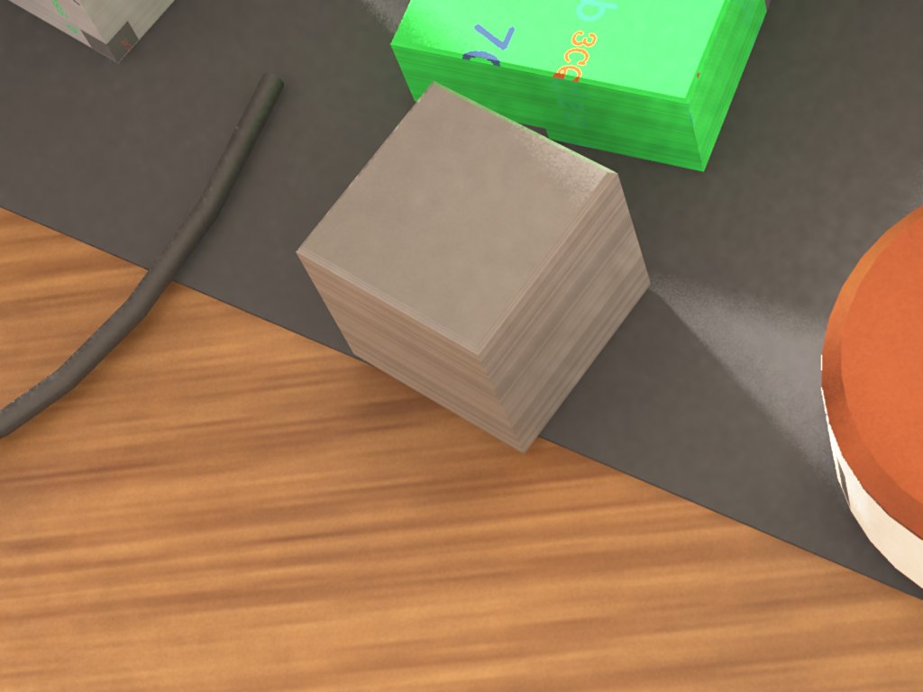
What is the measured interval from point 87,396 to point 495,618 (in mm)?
111

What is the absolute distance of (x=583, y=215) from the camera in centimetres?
42.6

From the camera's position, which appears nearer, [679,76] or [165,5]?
[679,76]

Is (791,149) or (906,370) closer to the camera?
(906,370)

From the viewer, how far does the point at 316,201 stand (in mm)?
499

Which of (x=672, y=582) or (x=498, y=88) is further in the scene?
(x=498, y=88)

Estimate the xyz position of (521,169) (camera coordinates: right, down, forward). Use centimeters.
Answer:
(1.2, -3.5, 43.3)

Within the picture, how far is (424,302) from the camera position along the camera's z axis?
1.389ft

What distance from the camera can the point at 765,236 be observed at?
46.8 cm

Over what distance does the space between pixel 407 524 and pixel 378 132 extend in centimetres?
10.0

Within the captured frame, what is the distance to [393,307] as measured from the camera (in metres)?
0.426

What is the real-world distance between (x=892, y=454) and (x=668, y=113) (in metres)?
0.099

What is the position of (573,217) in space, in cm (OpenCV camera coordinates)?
(2.2, -2.5, 42.5)

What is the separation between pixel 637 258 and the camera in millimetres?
455

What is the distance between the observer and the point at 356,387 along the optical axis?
1.555 ft

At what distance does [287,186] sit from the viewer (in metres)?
0.502

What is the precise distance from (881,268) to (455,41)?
0.112 metres
